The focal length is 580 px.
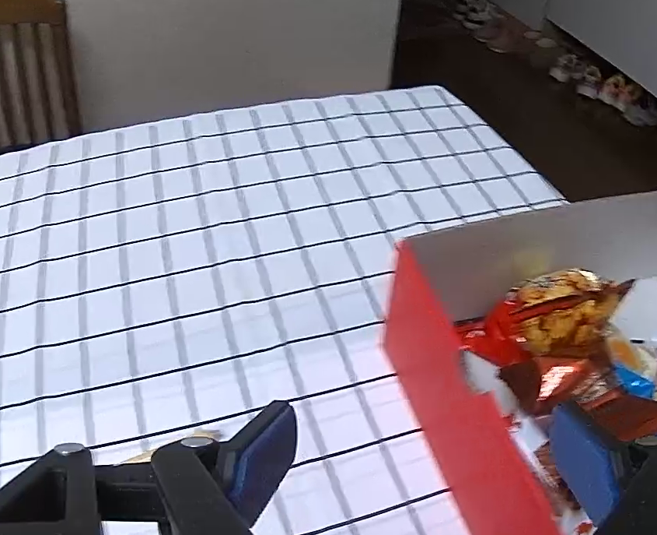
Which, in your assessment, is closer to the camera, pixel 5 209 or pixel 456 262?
pixel 456 262

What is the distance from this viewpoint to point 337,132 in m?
0.597

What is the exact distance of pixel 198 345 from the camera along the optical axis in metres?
0.408

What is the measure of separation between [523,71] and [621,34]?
1.560 feet

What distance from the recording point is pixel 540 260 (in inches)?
15.52

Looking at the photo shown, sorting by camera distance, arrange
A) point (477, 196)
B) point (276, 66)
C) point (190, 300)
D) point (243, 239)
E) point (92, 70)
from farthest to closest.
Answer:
point (276, 66)
point (92, 70)
point (477, 196)
point (243, 239)
point (190, 300)

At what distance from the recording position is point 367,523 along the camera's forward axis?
1.051 ft

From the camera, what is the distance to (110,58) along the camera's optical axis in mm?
1124

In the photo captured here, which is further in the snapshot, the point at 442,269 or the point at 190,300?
the point at 190,300

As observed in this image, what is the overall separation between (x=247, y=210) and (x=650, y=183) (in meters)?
1.744

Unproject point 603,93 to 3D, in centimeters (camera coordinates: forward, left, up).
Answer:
(211.1, -110.0, 72.3)

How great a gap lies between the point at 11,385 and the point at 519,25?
8.709 feet

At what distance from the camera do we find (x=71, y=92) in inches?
40.01

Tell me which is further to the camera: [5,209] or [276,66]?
[276,66]

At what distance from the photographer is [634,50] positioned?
191.4 centimetres

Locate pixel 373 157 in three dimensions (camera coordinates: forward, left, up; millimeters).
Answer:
(569, -43, 108)

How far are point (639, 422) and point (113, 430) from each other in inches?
12.78

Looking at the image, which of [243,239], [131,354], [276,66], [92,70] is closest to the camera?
[131,354]

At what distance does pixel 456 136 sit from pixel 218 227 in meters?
0.276

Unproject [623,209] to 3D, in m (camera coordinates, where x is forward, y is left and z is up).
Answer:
(0.385, -0.213, 0.043)

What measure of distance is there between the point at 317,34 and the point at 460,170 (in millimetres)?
850

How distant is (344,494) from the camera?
0.334m

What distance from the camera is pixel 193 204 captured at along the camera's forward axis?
0.512 metres
